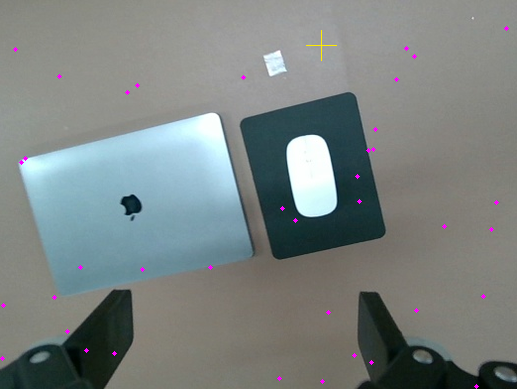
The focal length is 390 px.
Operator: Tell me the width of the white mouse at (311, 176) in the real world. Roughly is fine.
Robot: 6 centimeters
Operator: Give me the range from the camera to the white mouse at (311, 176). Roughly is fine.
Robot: 53 centimeters
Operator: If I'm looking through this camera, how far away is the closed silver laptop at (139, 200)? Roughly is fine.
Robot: 55 centimeters
